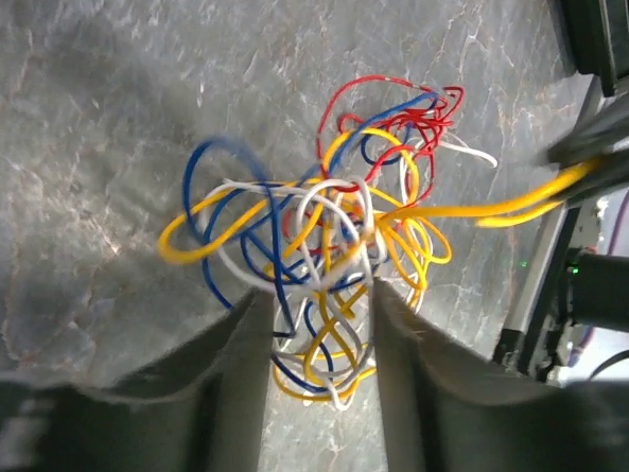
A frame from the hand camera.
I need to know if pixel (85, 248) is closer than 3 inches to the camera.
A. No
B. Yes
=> A. No
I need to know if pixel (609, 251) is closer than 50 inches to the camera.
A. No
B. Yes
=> B. Yes
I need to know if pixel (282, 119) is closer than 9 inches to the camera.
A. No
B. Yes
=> B. Yes
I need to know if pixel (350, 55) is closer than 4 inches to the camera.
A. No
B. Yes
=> A. No
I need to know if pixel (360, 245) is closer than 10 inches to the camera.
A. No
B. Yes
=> B. Yes
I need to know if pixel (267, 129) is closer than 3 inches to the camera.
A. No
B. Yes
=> A. No
